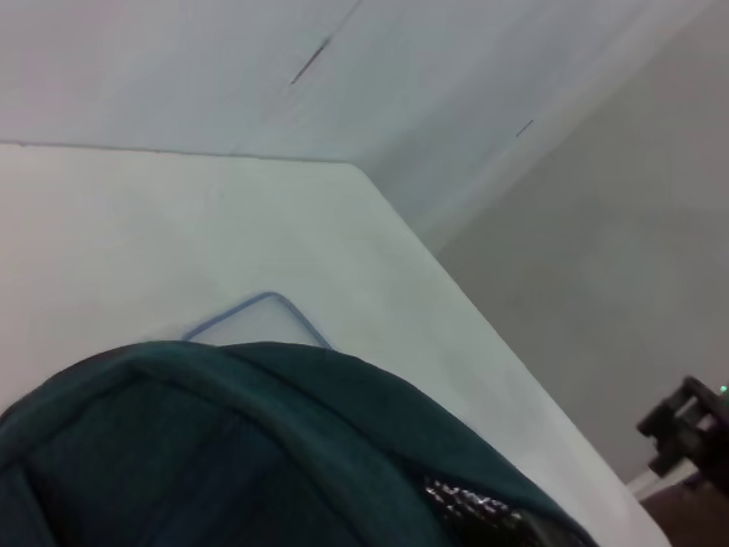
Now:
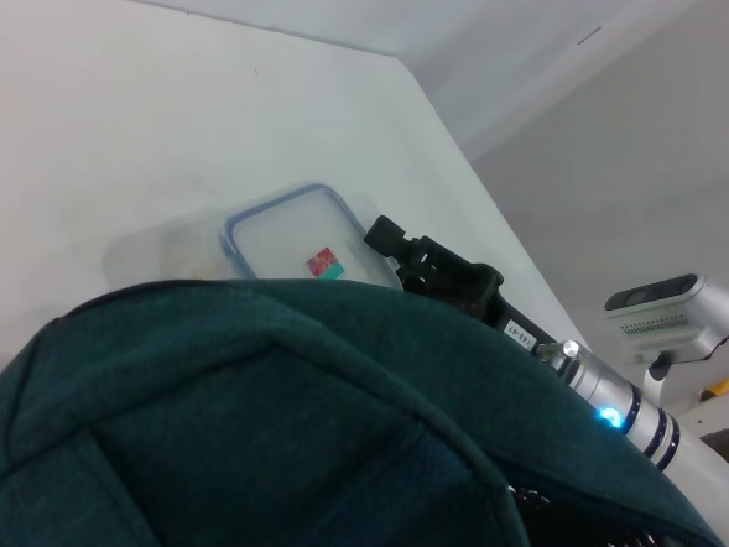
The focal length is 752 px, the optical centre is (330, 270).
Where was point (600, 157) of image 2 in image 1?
[560, 230]
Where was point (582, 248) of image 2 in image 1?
[556, 317]
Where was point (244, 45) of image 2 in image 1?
[208, 172]
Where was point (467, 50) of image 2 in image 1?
[415, 150]
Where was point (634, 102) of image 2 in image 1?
[583, 176]
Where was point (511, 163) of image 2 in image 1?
[479, 244]
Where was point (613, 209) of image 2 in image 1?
[579, 278]
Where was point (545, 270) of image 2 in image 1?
[524, 342]
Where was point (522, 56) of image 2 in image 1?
[469, 148]
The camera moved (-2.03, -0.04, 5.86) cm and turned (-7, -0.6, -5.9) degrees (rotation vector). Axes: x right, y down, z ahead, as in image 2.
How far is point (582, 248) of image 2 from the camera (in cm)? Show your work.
Match in image 1: (556, 317)
Lens distortion: small
Without the rotation = (556, 317) rotated by (7, 0.6, 5.9) degrees = (563, 249)
Parallax in x = 563 - 582 = -19 px
Pixels from centre = 563 - 330 = 233 px
Depth = (focal length * move right - pixels from centre * move ahead) / parallax = (752 * (-2.03) - 233 * 5.86) / (-19) = (-1526.56 - 1365.38) / (-19) = -2891.94 / (-19) = 152.2 cm
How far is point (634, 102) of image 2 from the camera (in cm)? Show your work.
Match in image 1: (583, 176)
Lens distortion: small
Without the rotation = (583, 176) rotated by (7, 0.6, 5.9) degrees = (611, 108)
Parallax in x = 611 - 634 = -23 px
Pixels from centre = 611 - 330 = 281 px
Depth = (focal length * move right - pixels from centre * move ahead) / parallax = (752 * (-2.03) - 281 * 5.86) / (-23) = (-1526.56 - 1646.66) / (-23) = -3173.22 / (-23) = 138.0 cm
